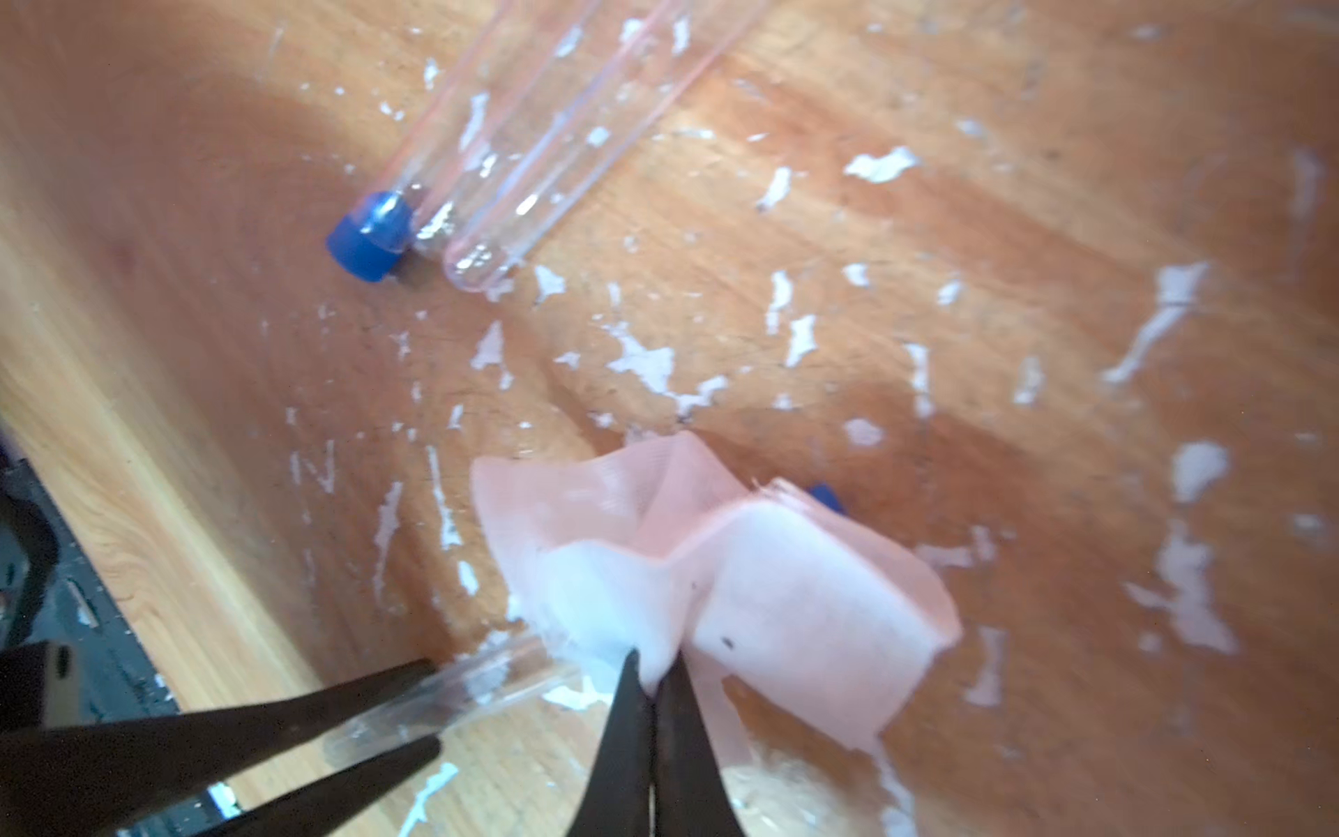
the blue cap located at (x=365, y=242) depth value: 12.5 centimetres
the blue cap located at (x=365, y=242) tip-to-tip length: 2.3 centimetres
